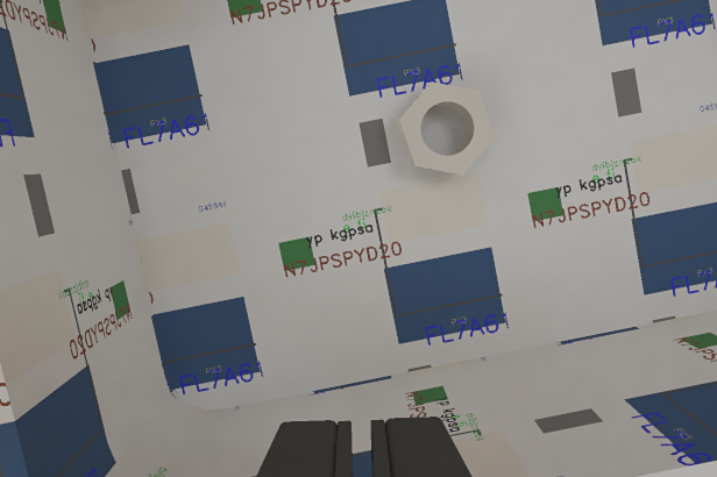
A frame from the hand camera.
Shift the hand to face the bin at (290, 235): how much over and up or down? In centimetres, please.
left: 2.2 centimetres; up: 2.0 centimetres
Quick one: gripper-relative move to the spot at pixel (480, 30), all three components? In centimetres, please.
right: 3.9 centimetres; up: 8.5 centimetres; forward: 10.8 centimetres
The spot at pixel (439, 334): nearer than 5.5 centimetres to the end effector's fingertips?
no
